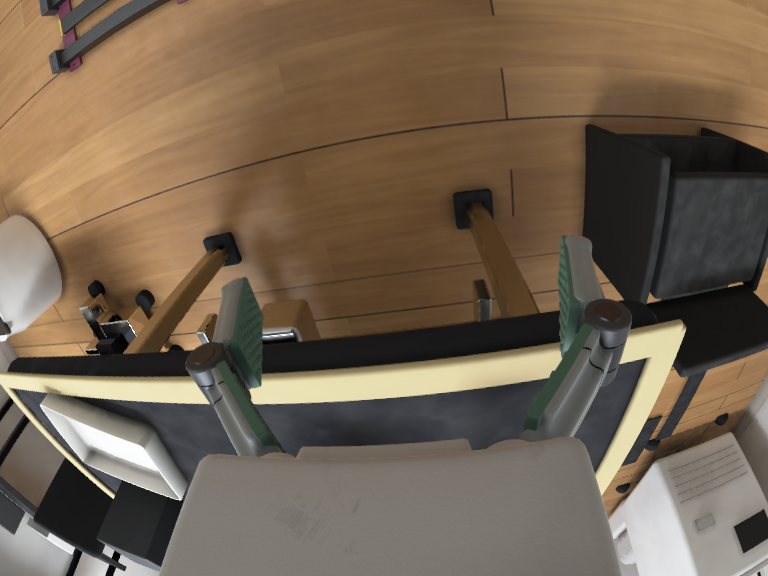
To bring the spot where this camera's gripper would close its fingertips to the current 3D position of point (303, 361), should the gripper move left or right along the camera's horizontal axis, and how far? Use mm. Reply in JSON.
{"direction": "left", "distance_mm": 68}

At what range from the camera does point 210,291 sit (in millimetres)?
1109

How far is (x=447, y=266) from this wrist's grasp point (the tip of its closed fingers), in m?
0.879

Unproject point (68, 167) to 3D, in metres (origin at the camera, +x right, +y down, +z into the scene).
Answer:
(-1.066, -0.407, 0.865)

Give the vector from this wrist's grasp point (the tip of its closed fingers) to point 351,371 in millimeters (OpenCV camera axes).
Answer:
(-30, 60, 81)

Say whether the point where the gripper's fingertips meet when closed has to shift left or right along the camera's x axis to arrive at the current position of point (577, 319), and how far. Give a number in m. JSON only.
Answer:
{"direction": "right", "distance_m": 0.054}

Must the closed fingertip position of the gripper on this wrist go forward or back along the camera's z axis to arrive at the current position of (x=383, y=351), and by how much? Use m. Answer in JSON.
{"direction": "forward", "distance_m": 0.102}

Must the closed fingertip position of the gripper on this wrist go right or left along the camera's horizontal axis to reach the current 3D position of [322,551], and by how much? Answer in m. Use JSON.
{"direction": "left", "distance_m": 0.017}

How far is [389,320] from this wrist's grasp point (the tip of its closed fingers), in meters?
0.981

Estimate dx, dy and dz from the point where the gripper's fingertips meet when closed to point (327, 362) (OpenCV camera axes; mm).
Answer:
(-49, 59, 105)

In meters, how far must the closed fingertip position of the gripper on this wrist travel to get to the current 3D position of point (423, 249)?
0.848

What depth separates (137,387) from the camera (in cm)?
27.0

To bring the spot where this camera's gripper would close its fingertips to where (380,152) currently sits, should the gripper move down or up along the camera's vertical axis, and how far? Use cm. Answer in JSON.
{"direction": "up", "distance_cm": 32.7}

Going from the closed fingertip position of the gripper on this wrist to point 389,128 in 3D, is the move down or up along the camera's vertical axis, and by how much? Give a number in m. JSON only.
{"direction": "up", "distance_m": 0.377}

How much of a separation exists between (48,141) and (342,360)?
136.6cm

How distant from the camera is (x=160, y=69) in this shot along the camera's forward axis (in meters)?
0.725

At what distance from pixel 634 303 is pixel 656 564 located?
2171 mm

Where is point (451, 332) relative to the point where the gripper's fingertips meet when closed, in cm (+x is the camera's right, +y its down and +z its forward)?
(4.1, 3.6, 10.3)

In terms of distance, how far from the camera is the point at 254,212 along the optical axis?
37.54 inches

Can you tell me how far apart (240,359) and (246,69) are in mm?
880
